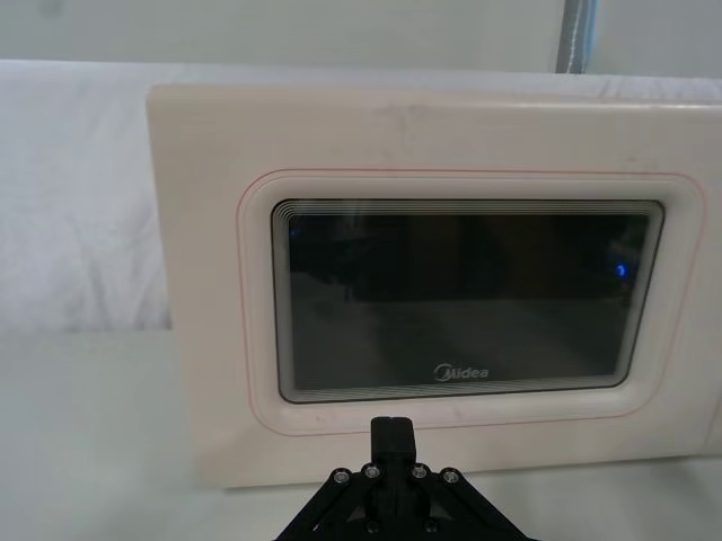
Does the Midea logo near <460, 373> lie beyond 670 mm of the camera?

nope

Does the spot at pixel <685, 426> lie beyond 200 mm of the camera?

yep

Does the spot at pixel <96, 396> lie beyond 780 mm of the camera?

nope

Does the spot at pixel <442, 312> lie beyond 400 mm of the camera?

nope

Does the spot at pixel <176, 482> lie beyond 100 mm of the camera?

yep

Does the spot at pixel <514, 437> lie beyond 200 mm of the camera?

yep

